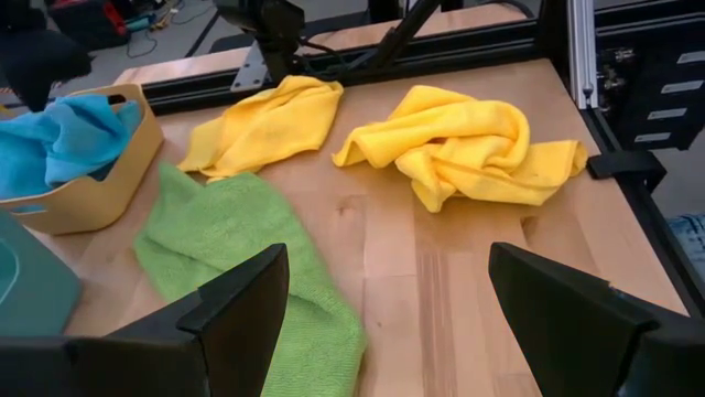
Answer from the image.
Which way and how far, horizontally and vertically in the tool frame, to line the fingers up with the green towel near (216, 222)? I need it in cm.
15.5 centimeters left, then 9.0 centimeters down
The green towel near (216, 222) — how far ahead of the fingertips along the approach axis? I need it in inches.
9.6 inches
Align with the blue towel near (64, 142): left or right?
left
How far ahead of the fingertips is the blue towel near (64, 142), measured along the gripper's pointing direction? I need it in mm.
285 millimeters
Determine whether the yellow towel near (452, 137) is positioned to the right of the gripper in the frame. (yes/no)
yes
